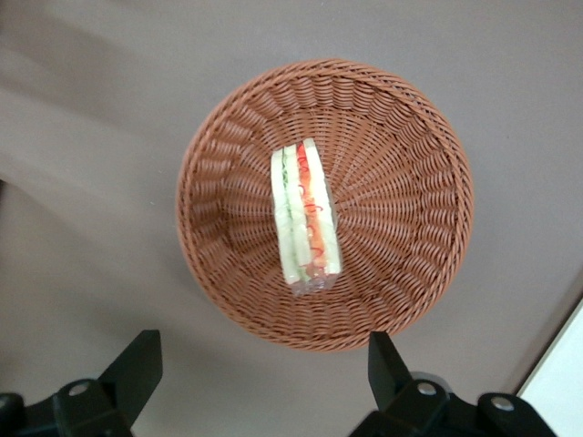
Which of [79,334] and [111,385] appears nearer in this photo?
[111,385]

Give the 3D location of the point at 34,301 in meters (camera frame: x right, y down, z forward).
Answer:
(-0.327, 0.099, 0.441)

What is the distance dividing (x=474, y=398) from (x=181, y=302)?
0.383 metres

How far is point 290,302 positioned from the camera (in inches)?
15.98

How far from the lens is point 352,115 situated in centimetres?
37.4

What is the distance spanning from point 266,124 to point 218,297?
0.189m

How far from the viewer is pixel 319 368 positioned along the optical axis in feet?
1.446

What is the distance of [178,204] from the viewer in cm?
35.5

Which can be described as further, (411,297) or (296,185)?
(411,297)

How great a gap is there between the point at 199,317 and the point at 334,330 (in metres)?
0.169

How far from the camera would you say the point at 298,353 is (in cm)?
43.8

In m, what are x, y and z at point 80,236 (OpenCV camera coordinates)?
(-0.256, 0.016, 0.422)

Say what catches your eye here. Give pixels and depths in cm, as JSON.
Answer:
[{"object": "sandwich", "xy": [304, 211], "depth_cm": 30.6}, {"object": "cream tray", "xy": [566, 383], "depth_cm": 42.6}, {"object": "round reddish-brown basket", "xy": [400, 165], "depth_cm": 37.5}]

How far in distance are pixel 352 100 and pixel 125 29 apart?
0.255 metres

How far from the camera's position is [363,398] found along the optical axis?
446mm

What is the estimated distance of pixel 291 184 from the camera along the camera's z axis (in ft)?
1.067

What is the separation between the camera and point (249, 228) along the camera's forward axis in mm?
397

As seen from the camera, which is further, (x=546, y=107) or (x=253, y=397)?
(x=253, y=397)
